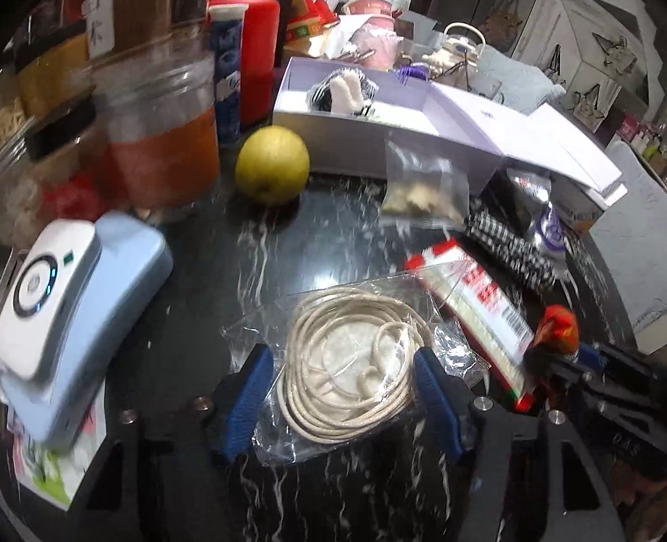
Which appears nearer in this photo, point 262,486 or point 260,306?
point 262,486

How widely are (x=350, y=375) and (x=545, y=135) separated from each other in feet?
1.60

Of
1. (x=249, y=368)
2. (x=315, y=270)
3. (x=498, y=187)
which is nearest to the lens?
(x=249, y=368)

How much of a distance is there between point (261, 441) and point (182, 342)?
0.07m

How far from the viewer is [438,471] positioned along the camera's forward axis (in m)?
0.11

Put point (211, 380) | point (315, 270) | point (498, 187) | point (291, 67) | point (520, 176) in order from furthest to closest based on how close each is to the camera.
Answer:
1. point (291, 67)
2. point (498, 187)
3. point (520, 176)
4. point (315, 270)
5. point (211, 380)

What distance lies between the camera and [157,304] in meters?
0.14

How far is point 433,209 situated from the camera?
0.21 m

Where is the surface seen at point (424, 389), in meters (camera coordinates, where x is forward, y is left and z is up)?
(0.093, -0.035, -0.045)

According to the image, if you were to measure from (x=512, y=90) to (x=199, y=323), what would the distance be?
2.934 ft

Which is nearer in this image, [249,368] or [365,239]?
[249,368]

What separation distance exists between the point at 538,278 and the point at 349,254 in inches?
6.40

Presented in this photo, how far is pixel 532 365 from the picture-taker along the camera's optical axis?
13.1 cm

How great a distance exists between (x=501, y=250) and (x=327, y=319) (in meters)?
0.17

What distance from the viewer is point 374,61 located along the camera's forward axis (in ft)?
1.05

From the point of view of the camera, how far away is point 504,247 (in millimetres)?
195

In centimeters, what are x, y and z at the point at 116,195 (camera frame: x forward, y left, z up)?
(14.3, 15.5, 5.5)

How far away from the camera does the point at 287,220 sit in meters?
0.20

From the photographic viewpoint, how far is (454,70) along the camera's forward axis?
14.47 inches

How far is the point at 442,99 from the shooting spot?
310mm

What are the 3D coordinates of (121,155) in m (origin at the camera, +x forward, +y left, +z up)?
(0.121, 0.134, 0.074)

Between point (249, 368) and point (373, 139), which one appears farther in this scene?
point (373, 139)

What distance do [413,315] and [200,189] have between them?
0.545ft
